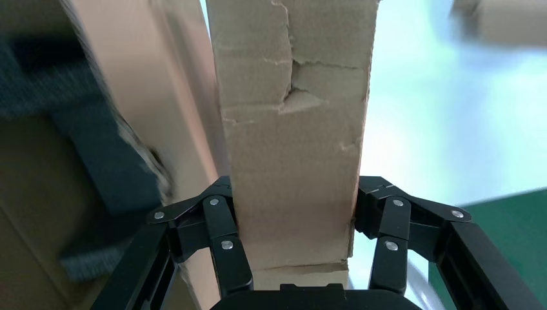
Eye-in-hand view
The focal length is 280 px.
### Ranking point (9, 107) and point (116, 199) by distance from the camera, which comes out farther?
point (116, 199)

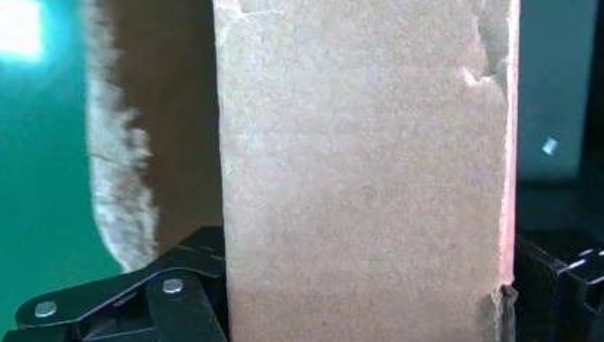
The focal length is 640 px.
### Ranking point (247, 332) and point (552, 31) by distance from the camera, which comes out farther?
point (552, 31)

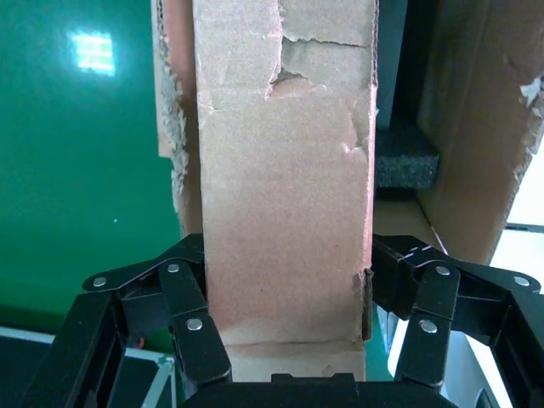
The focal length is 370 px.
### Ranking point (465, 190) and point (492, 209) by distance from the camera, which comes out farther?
point (465, 190)

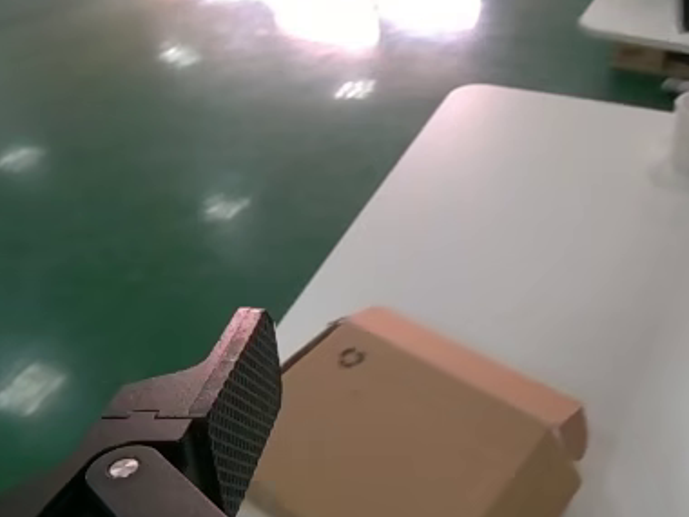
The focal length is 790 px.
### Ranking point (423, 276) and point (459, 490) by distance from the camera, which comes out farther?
point (423, 276)

